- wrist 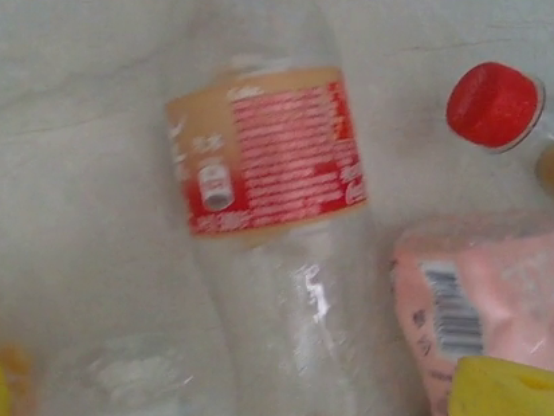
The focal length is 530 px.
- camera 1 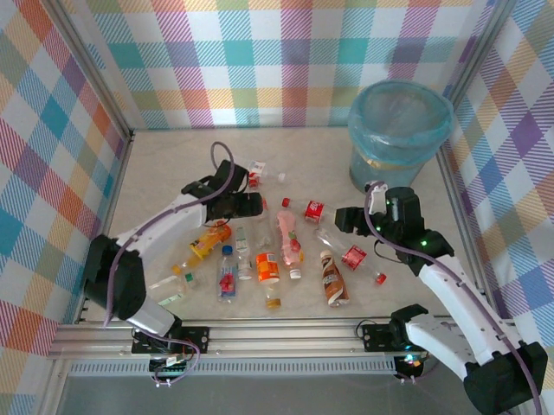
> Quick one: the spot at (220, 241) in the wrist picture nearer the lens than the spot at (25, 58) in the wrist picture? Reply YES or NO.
YES
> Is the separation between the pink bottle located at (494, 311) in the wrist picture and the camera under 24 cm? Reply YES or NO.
YES
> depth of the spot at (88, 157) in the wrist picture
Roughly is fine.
19 cm
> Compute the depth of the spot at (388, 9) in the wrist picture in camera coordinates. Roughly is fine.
23 cm
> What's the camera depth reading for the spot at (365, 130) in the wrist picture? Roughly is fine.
23 cm
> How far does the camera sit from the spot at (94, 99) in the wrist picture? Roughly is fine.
19 cm
